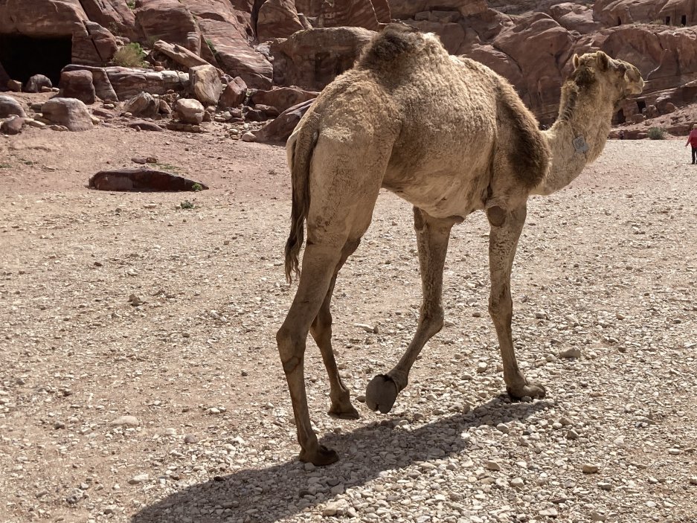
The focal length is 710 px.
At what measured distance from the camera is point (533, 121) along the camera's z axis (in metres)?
5.26

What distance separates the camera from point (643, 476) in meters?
4.02

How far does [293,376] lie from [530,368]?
2478 millimetres

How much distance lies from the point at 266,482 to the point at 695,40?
37622 millimetres

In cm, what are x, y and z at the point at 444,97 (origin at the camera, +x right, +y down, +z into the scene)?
(58, -100, 435)

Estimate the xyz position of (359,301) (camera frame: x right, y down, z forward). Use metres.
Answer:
(0.12, 0.42, 7.46)

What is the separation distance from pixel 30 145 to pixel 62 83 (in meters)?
5.52

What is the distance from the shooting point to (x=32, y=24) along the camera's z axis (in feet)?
78.5

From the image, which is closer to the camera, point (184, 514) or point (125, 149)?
point (184, 514)

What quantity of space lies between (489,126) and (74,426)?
353 centimetres

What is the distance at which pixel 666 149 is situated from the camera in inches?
890

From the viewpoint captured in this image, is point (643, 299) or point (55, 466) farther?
point (643, 299)

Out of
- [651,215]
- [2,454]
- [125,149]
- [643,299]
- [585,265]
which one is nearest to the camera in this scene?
[2,454]

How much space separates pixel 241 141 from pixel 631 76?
46.9 feet

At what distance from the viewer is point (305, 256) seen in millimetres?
4012

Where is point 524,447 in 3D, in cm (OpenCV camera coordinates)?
(110, 116, 447)

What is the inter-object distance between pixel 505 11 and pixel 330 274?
168 feet

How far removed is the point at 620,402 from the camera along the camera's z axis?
499 centimetres

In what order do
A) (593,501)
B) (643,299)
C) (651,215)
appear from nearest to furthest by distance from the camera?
(593,501), (643,299), (651,215)

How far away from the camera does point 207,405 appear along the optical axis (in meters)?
5.28

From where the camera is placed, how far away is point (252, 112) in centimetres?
2239

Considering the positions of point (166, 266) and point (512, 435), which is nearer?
point (512, 435)

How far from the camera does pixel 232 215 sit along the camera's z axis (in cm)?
1184
